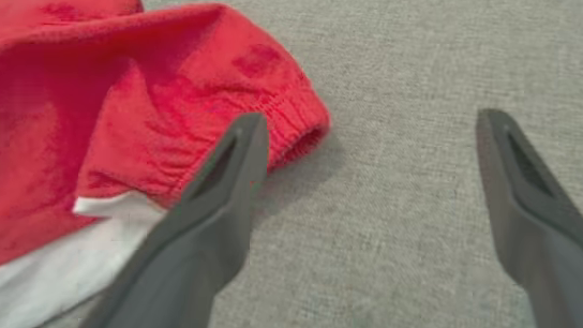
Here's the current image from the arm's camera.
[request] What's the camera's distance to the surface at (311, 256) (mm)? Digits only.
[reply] 174
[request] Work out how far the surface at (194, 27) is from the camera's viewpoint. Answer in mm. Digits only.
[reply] 183
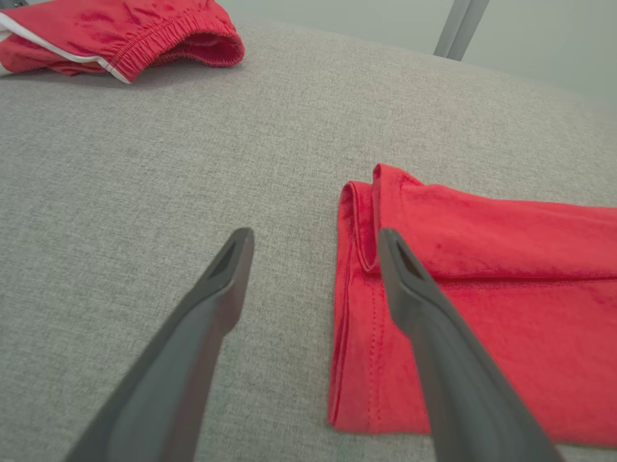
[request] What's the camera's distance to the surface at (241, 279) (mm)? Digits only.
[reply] 89
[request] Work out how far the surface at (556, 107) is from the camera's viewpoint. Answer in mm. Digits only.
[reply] 315
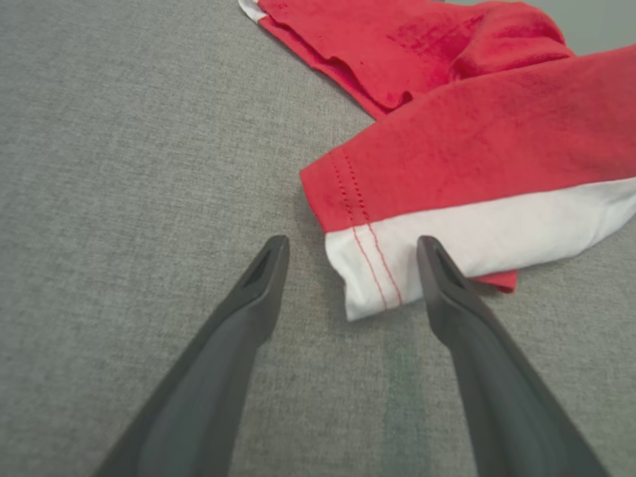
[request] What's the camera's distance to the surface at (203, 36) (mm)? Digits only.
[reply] 168
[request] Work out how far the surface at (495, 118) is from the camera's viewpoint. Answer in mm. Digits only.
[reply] 121
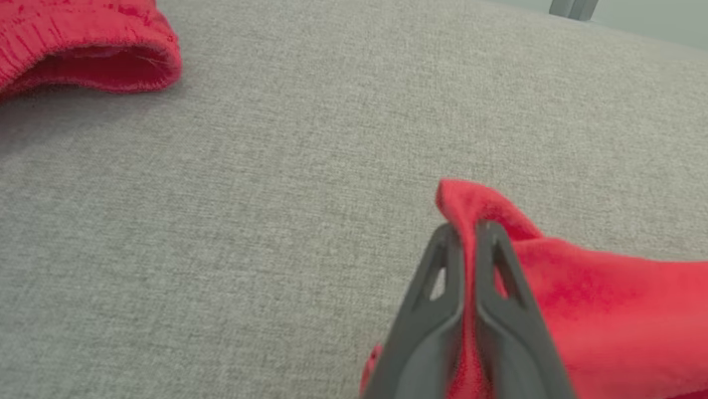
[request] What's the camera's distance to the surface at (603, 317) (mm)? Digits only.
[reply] 145
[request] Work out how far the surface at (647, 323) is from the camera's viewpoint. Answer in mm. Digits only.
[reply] 144
